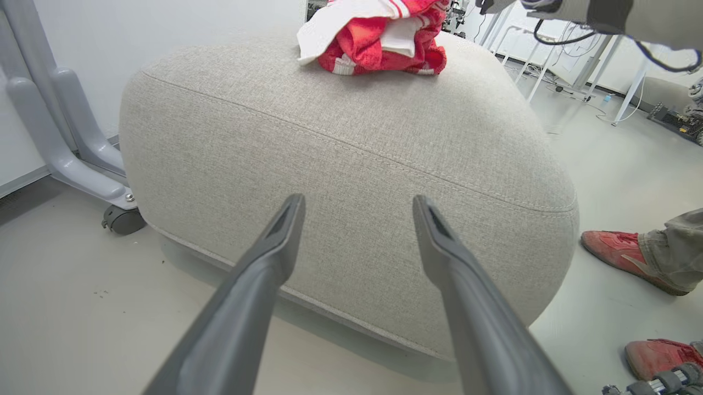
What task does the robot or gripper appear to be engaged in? It appears to be handling the bunched red and white cloth that rests on the upholstered piece of furniture.
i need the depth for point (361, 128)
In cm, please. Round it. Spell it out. Twenty-five centimetres.
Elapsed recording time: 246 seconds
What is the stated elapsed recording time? The stated elapsed recording time is 246 seconds.
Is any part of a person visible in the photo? Yes, part of a person is visible at the right side of the photo.
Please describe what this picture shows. The picture shows two grey gripper fingers in front of a light grey upholstered piece of furniture with a red and white cloth on top, while a person's red shoes are visible at the right on a pale floor.
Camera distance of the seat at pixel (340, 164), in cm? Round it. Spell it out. Twenty-four centimetres.
